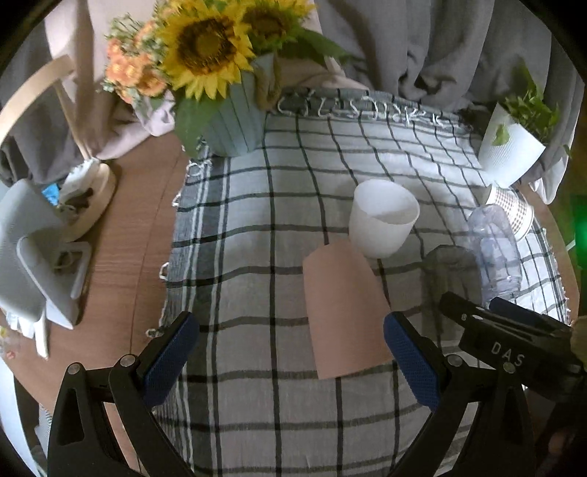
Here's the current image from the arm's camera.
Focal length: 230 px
how much farther is the checked cloth at [256, 227] compared to the pink cup at [343, 311]
Answer in inches. Number only.
4.3
What is the distance between the camera and the wooden table at [124, 235], in inches? Number only.
10.9
What's the camera's distance to the spot at pixel [325, 141], in inches? Number only.
13.8
The spot at pixel [276, 294] further away than the spot at pixel [295, 73]? Reply YES or NO.
NO
